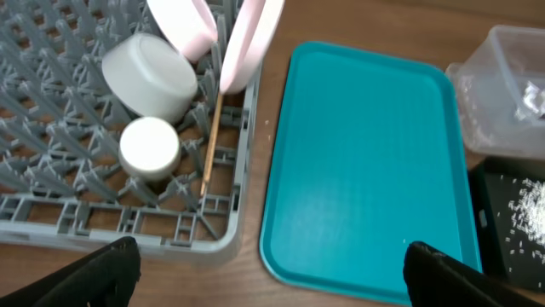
The end effector reaches the cup at (x=150, y=77) with its fingertips after moving 0.137m to the left, 0.015m up and 0.242m forward.
Measured at the fingertips, my distance to the wooden chopstick at (x=213, y=140) is 0.295m.
